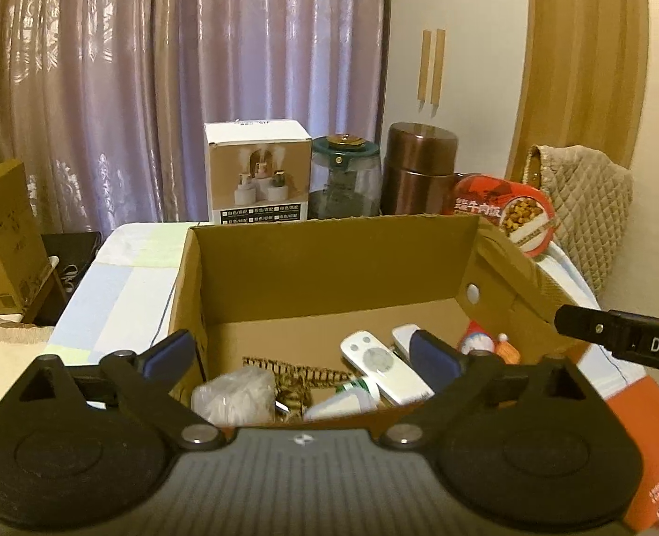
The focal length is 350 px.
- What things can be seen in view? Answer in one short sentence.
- There is an open cardboard box with a white remote and other small items, a printed carton, a jar with a green lid, a brown metallic canister, a red food package, a quilted cover and a curtain.
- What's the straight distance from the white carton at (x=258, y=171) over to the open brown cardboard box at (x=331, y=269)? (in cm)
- Looks like 15.6 centimetres.
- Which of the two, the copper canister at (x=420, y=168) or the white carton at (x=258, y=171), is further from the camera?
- The copper canister is deeper.
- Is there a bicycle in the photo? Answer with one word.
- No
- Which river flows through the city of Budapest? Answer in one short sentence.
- The Danube flows through Budapest.
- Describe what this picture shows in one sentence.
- A black gripper faces an open cardboard box holding assorted small items on a table, with containers behind it and a shiny curtain in the background.
